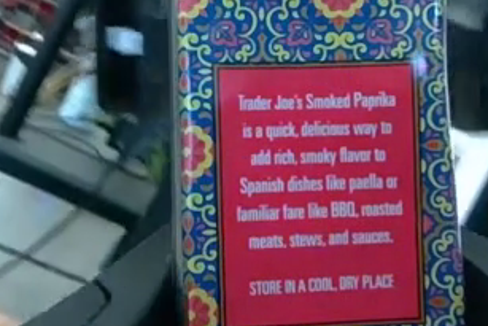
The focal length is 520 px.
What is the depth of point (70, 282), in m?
2.80
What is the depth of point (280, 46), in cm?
7.3
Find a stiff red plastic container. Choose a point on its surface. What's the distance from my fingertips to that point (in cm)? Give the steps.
Where the fingertips would meet: pixel (303, 235), depth: about 11.0 cm
Stiff red plastic container: pixel (320, 258), depth: about 7.1 cm
Ahead = object depth - fingertip depth = 7.1 - 11.0 = -3.9 cm
Right of the fingertips: about -0.1 cm
Down from the fingertips: about -0.3 cm
Distance = sqrt(ahead^2 + right^2 + down^2) = sqrt((-3.9)^2 + (-0.1)^2 + (-0.3)^2) = 3.9 cm
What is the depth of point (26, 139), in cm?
113.6
